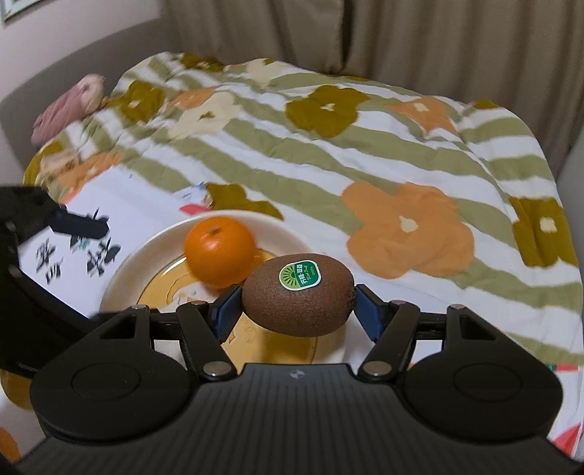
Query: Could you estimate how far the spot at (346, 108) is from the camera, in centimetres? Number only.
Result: 71.4
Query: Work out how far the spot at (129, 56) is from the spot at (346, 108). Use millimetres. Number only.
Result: 1173
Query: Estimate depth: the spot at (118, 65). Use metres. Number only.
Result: 0.962
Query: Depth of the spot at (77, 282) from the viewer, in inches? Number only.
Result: 9.2
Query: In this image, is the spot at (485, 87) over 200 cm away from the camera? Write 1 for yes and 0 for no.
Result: 0
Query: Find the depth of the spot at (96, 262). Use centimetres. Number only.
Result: 25.2
